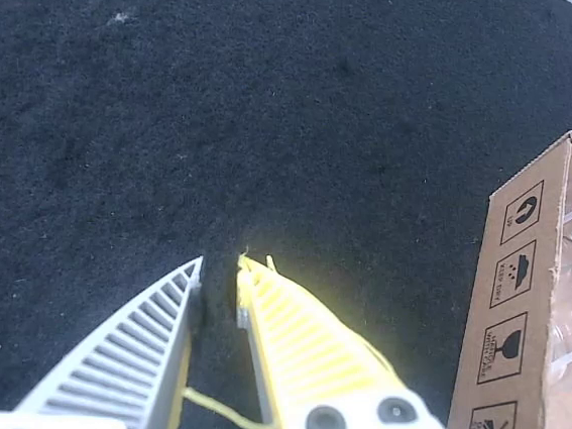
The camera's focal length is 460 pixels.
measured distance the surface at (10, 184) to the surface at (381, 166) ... 16.3 centimetres
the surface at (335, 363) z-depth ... 9.5 centimetres
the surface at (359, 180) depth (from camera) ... 21.8 centimetres
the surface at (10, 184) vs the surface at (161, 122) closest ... the surface at (10, 184)
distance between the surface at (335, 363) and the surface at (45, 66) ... 19.0 centimetres
